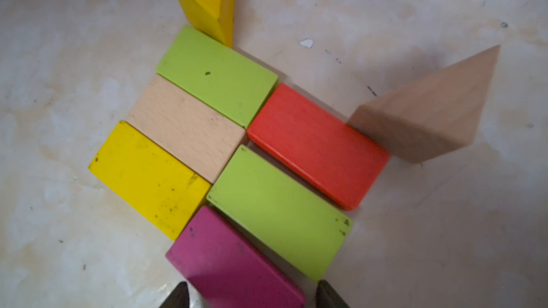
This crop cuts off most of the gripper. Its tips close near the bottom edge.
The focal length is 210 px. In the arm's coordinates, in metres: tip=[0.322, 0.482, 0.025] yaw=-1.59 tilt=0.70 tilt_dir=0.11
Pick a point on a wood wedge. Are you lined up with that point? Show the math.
Wood wedge: at (428, 109)
Where the gripper would land if lowered vertically: (250, 297)
Error right in the image ~ 0.070 m
Error up in the image ~ 0.069 m
Image right, in the arm's axes = (cos(yaw), sin(yaw)) = (cos(-1.59), sin(-1.59)) = (-0.019, -1.000)
Image up, in the arm's axes = (-sin(yaw), cos(yaw)) = (1.000, -0.019)
Move = error right * image right + error up * image up = 0.070 * (-0.019, -1.000) + 0.069 * (1.000, -0.019) = (0.068, -0.071) m
Target = tip + move = (0.322, 0.482) + (0.068, -0.071) = (0.390, 0.411) m
Length of the move = sqrt(0.068**2 + (-0.071)**2) = 0.098 m
Lined up (within 0.02 m)? 0.098 >= 0.02, so no
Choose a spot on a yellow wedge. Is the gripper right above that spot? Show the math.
Yellow wedge: at (207, 12)
Where the gripper would land if lowered vertically: (250, 297)
Error right in the image ~ -0.018 m
Error up in the image ~ 0.121 m
Image right, in the arm's axes = (cos(yaw), sin(yaw)) = (cos(-1.59), sin(-1.59)) = (-0.019, -1.000)
Image up, in the arm's axes = (-sin(yaw), cos(yaw)) = (1.000, -0.019)
Move = error right * image right + error up * image up = -0.018 * (-0.019, -1.000) + 0.121 * (1.000, -0.019) = (0.121, 0.016) m
Target = tip + move = (0.322, 0.482) + (0.121, 0.016) = (0.443, 0.498) m
Length of the move = sqrt(0.121**2 + 0.016**2) = 0.122 m
Lined up (within 0.02 m)? 0.122 >= 0.02, so no
